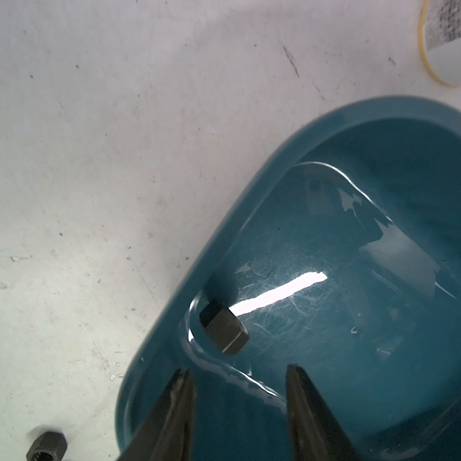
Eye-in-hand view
TCP vertical move in camera frame for the black nut @ (49, 445) ... down
the black nut @ (49, 445) side-to-side offset ... left by 10.9 cm
estimated depth of the black nut @ (49, 445) ... 15.6 cm
